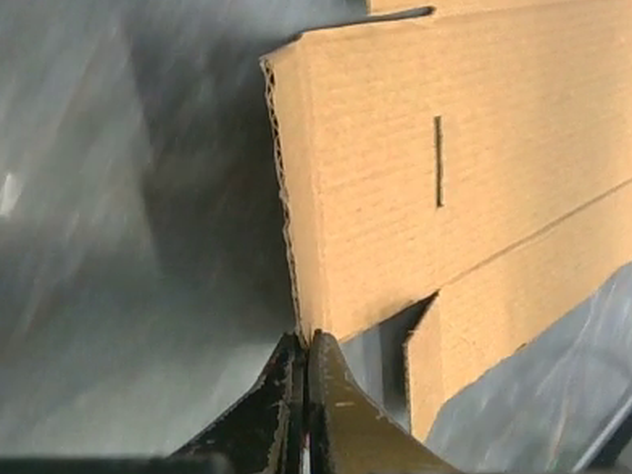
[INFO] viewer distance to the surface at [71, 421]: 5.4 in
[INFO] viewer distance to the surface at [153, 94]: 5.4 in
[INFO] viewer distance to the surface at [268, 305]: 6.7 in
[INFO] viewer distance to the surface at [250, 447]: 3.2 in
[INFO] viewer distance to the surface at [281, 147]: 6.2 in
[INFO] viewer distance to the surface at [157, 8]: 5.2 in
